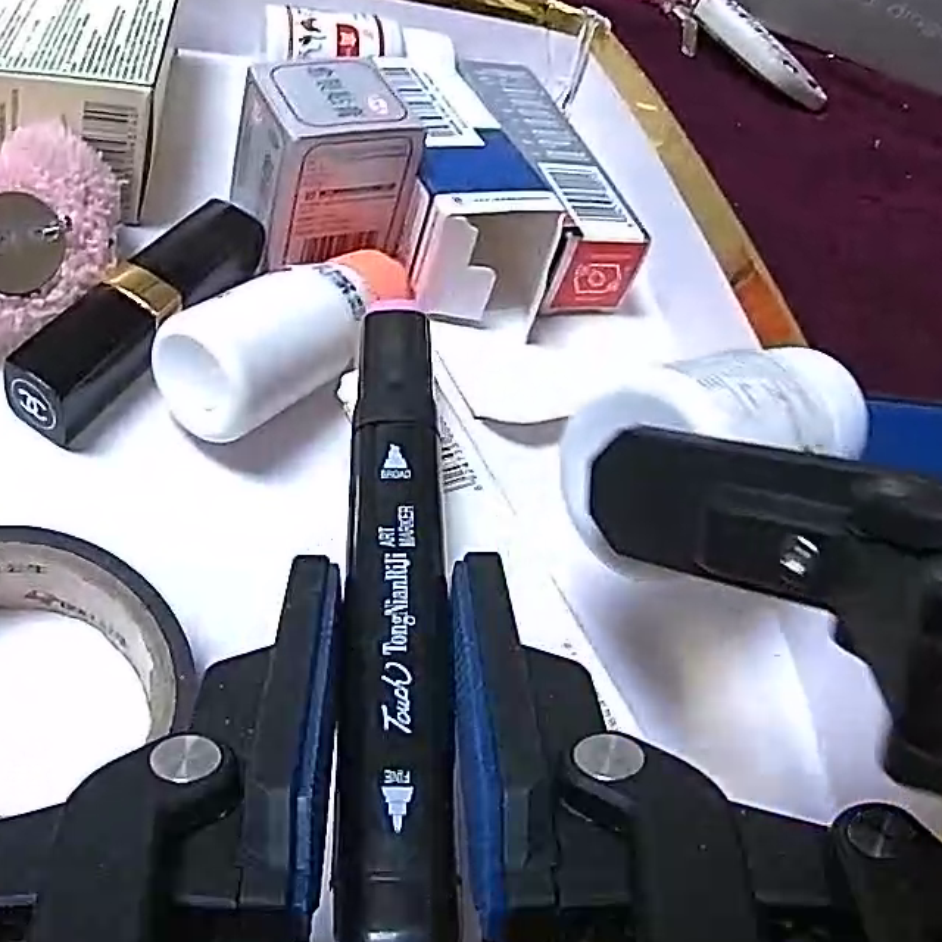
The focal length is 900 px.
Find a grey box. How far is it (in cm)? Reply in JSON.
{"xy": [326, 155], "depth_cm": 19.7}
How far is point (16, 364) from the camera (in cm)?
16.6
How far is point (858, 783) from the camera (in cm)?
15.3
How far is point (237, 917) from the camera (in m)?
0.064
